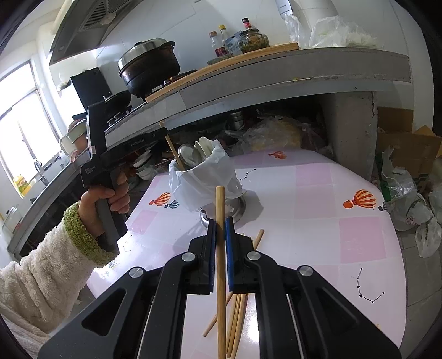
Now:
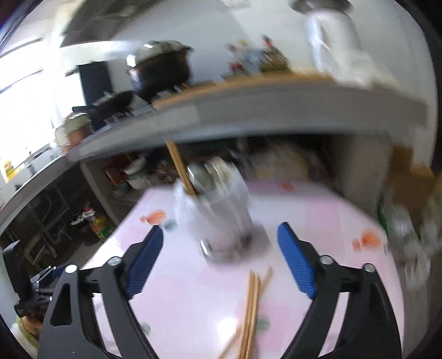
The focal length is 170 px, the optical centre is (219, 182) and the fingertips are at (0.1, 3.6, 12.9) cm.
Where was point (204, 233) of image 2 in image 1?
[197, 202]
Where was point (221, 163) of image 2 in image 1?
[206, 140]
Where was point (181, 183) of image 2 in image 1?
[173, 161]
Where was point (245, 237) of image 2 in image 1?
[238, 204]
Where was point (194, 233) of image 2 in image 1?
[189, 203]
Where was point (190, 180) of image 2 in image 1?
[183, 159]
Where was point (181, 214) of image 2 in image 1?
[174, 187]
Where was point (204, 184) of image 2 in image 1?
[194, 160]
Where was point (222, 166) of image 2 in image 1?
[207, 142]
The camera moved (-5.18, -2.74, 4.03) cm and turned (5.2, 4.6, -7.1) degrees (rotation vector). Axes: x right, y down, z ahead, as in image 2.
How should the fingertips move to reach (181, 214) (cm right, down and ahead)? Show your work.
Match in image 1: (174, 187)
Lens distortion: small
Without the rotation = (174, 187) rotated by (-5.2, -4.6, 7.1) degrees = (158, 196)
Shift in x = 158 − 181 = -23 px
Pixels from centre = 158 − 219 = -61 px
Depth = (focal length × move right − pixels from centre × move ahead) ÷ shift = (170 × (-5.18) − (-61) × 4.03) ÷ (-23) = (-880.6 − (-245.83)) ÷ (-23) = -634.77 ÷ (-23) = 27.6 cm
Right of the camera ≈ -6.2 cm
Down from the camera ≈ 5.4 cm
From the fingertips = (right, down, depth) − fingertips = (-6.2, 5.4, 27.6) − (0.1, 3.6, 12.9) = (-6.3, 1.8, 14.7) cm
Between the fingers? no
